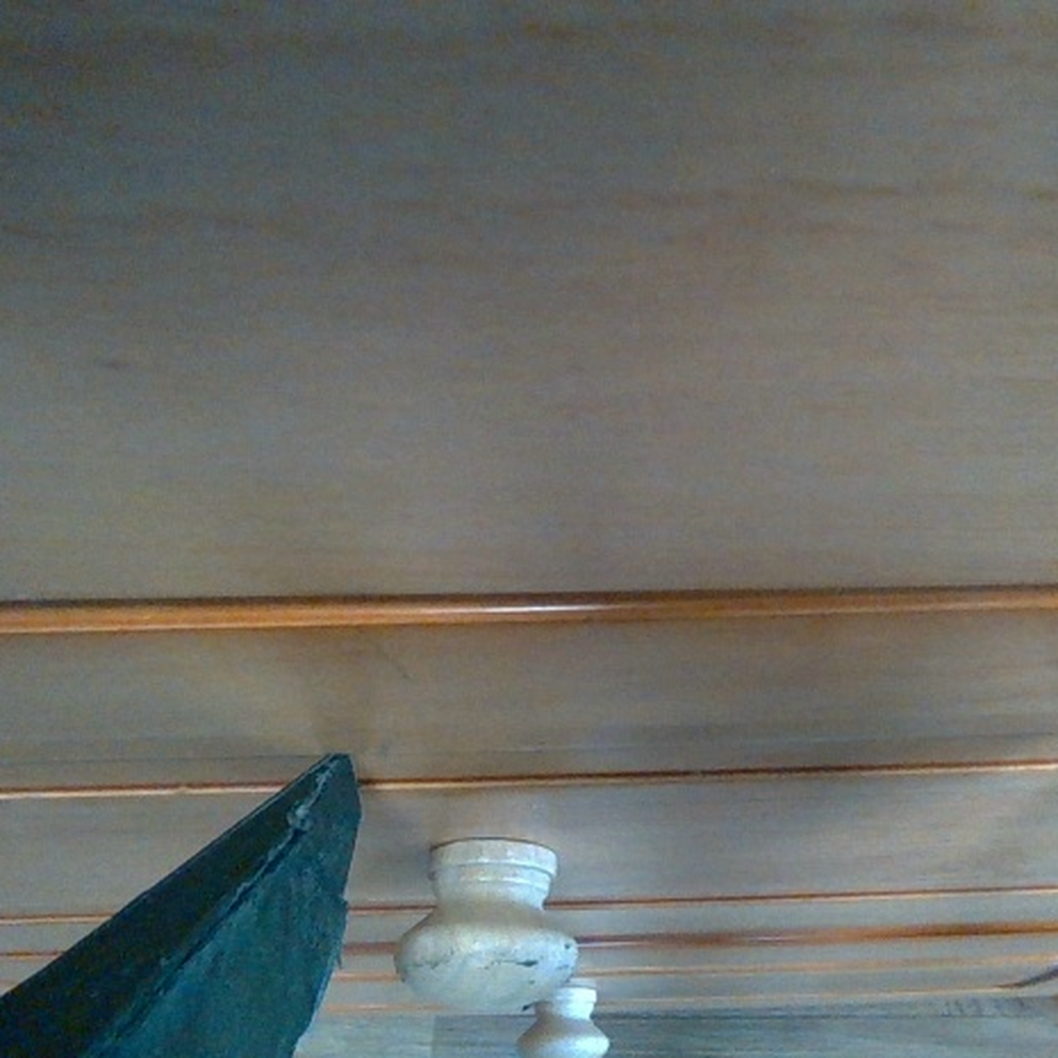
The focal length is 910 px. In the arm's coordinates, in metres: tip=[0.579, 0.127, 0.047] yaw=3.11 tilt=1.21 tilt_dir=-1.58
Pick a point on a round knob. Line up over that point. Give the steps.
Round knob: at (490, 920)
Spot straight below the gripper: (712, 759)
Offset right in the picture: about -0.028 m
Offset up in the picture: about -0.010 m
Picture right, in the arm's axes = (cos(yaw), sin(yaw)) = (cos(3.11), sin(3.11)) = (-1.000, 0.032)
Picture up, in the arm's axes = (-sin(yaw), cos(yaw)) = (-0.032, -1.000)
Move = offset right * picture right + offset up * picture up = -0.028 * (-1.000, 0.032) + (-0.010) * (-0.032, -1.000) = (0.028, 0.009) m
Target = tip + move = (0.579, 0.127) + (0.028, 0.009) = (0.607, 0.136) m
Distance to move = sqrt(0.028^2 + 0.009^2) = 0.029 m
Lined up to begin with (within 0.02 m)? 0.029 >= 0.02, so no
